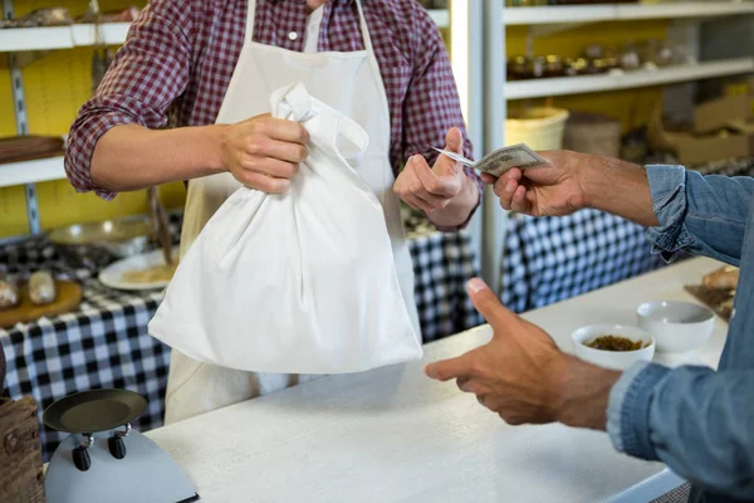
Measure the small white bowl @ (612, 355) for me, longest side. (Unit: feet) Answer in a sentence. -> A ruler laid along the small white bowl @ (612, 355) would read about 0.4 ft.
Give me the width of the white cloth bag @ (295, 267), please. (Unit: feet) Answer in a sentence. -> Side to side, the width of the white cloth bag @ (295, 267) is about 1.2 ft.
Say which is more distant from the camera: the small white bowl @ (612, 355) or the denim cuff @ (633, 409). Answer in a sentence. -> When the small white bowl @ (612, 355) and the denim cuff @ (633, 409) are compared by camera distance, the farther is the small white bowl.
